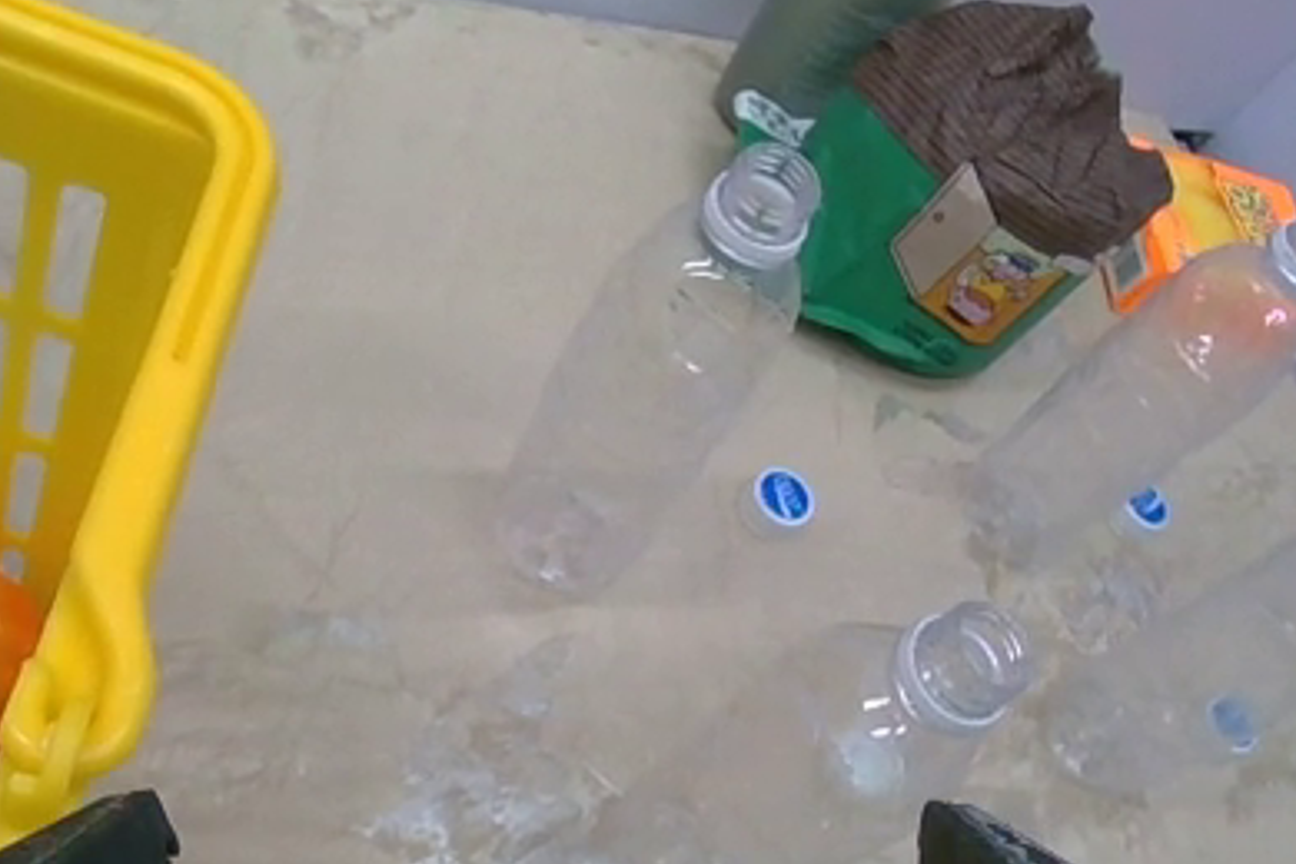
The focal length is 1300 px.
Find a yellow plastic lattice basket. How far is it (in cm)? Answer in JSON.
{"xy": [44, 443], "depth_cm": 34.2}
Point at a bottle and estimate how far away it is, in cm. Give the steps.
Pixel: (666, 360)
Edge pixels: (586, 318), (736, 411)
Size in pixels = √((736 - 586)² + (411 - 318)²) = 176 px
Actual size ≈ 5.8 cm
Distance from the camera = focal length · actual size / size in pixels = 1300 · 5.8 / 176 = 42.8 cm
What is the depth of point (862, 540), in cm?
60.4
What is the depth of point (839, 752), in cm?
35.5
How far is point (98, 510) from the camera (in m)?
0.212
